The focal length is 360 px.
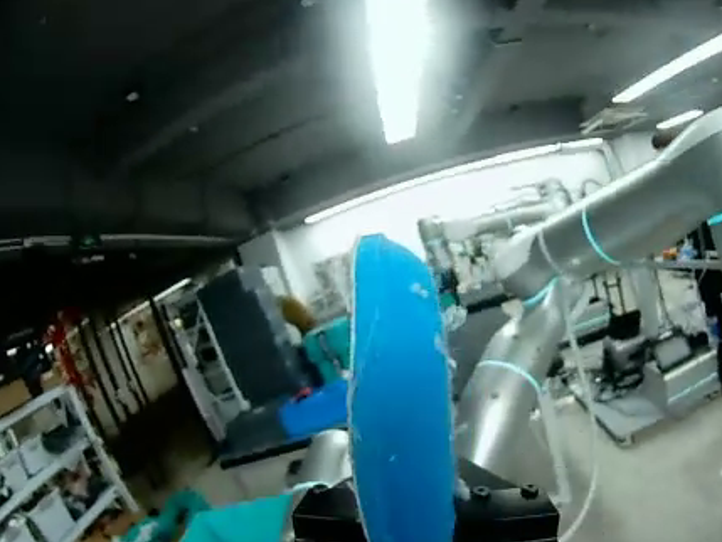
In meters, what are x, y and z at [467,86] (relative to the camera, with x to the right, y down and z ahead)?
(0.947, -1.868, 3.087)

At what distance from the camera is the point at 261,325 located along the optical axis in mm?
1820

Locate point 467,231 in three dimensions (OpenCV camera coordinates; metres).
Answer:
(0.385, -0.152, 1.270)

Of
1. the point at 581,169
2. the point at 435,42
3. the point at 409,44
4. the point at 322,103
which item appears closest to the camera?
the point at 409,44

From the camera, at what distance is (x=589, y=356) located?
2327 millimetres

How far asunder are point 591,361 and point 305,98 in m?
3.282

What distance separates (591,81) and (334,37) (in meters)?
3.117

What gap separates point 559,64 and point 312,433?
3.958 meters

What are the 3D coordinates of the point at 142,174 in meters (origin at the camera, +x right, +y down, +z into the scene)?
(-2.305, -1.083, 3.119)

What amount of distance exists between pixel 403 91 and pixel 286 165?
2.269 metres

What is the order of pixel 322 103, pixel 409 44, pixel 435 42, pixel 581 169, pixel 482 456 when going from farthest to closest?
pixel 581 169, pixel 322 103, pixel 435 42, pixel 409 44, pixel 482 456

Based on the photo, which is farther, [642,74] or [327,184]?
[327,184]

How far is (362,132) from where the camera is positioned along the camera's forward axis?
393.4 cm

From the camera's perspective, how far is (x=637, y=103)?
3270 millimetres

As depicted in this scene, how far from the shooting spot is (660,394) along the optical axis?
126.6 cm

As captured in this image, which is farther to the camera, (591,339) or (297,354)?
(591,339)

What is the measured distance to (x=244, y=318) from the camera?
1836 millimetres

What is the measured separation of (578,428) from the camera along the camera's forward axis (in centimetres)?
160.6

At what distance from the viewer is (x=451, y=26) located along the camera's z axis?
2.175 metres

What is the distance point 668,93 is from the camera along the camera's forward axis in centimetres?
295.0

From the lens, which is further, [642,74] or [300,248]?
[300,248]

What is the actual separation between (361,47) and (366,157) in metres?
2.139

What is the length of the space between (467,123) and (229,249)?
361.3 centimetres
